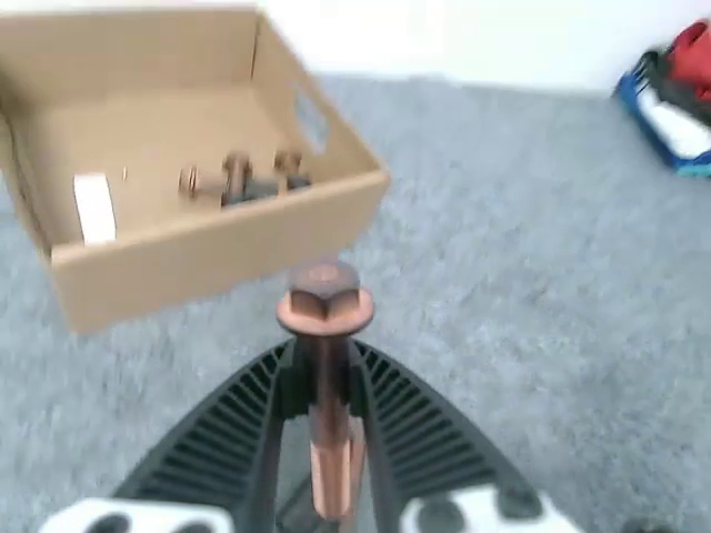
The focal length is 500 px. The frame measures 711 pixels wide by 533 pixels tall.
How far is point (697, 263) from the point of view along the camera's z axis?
0.465m

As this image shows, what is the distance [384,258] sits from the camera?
14.24 inches

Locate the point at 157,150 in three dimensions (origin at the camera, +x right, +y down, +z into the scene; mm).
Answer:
(-140, -82, 358)

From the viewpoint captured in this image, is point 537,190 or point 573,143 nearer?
point 537,190

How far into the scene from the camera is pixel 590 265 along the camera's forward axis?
0.421 metres

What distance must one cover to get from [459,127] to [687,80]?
27.9cm

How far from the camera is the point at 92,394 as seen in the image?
0.252 meters

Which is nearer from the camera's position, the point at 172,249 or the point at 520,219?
the point at 172,249

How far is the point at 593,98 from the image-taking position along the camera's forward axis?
60.7 cm

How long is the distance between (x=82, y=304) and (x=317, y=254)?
0.146 meters

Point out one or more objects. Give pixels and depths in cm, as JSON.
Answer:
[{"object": "copper bolt", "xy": [324, 368], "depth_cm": 11.7}]

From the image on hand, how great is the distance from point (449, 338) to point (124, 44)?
0.998 feet

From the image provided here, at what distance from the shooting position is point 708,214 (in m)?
0.522

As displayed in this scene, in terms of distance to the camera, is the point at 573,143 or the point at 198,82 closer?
the point at 198,82

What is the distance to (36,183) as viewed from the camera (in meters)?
0.312

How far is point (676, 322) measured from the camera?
0.409 meters

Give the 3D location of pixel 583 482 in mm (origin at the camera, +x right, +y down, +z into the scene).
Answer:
(137, 129, 301)

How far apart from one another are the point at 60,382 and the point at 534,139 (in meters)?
0.460
